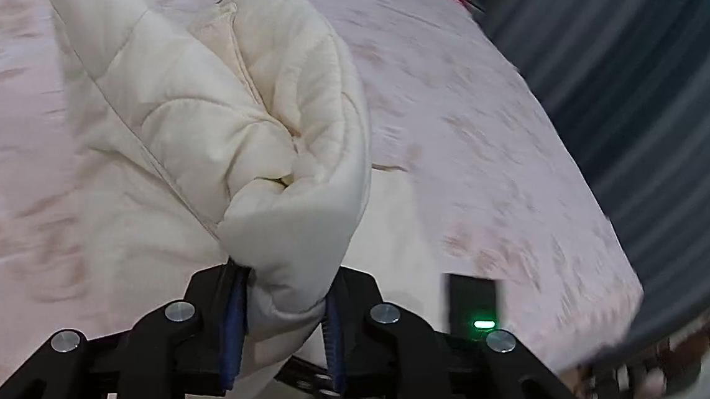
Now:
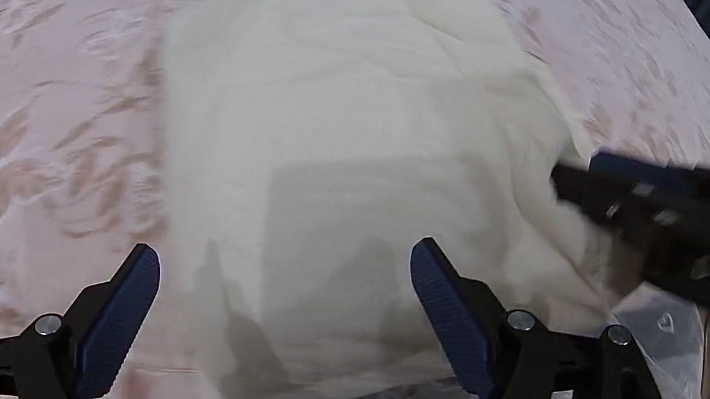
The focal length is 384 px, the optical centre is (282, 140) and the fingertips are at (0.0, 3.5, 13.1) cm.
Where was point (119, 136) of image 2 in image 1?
[82, 217]
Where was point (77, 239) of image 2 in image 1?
[48, 304]
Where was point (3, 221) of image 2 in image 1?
out of view
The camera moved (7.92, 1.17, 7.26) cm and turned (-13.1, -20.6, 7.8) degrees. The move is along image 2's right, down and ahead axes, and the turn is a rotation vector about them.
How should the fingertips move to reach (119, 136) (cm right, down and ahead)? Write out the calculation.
Same point in image 1: (82, 217)
Lens distortion: too large to triangulate
Depth by eye ≈ 29.1 cm
Right of the camera ≈ -13.2 cm
Down from the camera ≈ -0.3 cm
Offset = (right, down, depth) − fingertips = (-13.2, -0.3, 29.1) − (0.0, 3.5, 13.1) = (-13.2, -3.8, 16.0) cm
Between the fingers? no
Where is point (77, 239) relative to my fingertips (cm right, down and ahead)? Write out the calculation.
Same point in image 1: (48, 304)
Lens distortion: too large to triangulate
Depth by eye ≈ 24.4 cm
Right of the camera ≈ -14.9 cm
Down from the camera ≈ 7.2 cm
Offset = (right, down, depth) − fingertips = (-14.9, 7.2, 24.4) − (0.0, 3.5, 13.1) = (-14.9, 3.7, 11.3) cm
Between the fingers? no
